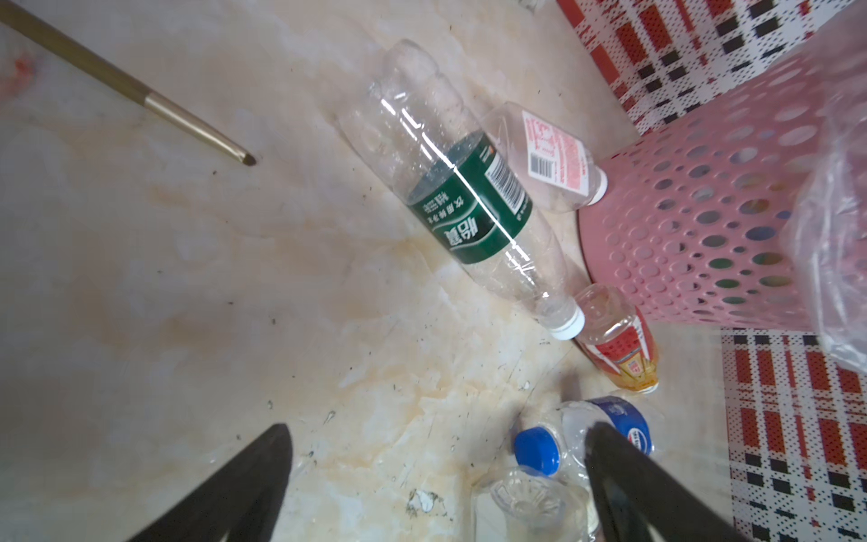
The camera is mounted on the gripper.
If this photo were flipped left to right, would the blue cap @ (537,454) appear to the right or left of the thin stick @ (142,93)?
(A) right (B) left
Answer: (B) left
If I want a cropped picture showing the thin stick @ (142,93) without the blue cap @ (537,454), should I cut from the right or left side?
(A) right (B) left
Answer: (A) right
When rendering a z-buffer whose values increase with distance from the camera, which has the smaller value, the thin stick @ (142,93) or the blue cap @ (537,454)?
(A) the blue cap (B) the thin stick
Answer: (B) the thin stick
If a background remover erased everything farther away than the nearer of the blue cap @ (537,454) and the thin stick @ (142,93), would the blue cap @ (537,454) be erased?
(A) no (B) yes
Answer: (B) yes
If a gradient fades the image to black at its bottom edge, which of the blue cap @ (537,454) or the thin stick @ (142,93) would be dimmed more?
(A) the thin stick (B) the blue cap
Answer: (B) the blue cap
